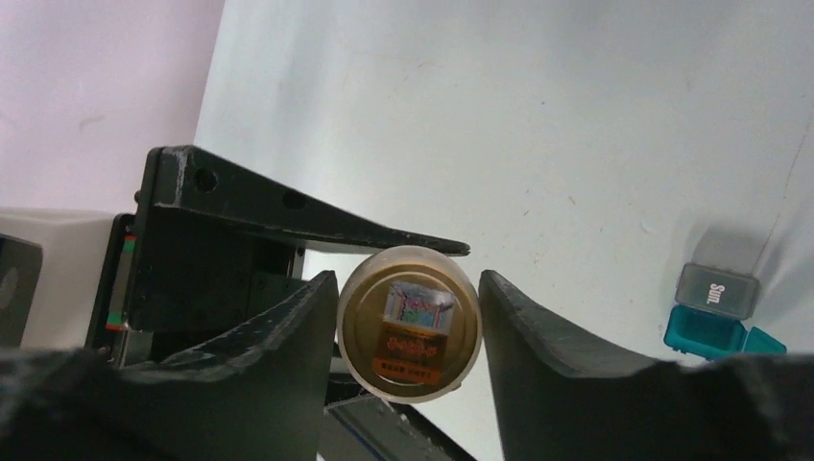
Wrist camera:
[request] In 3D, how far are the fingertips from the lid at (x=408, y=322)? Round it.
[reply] roughly 0.04 m
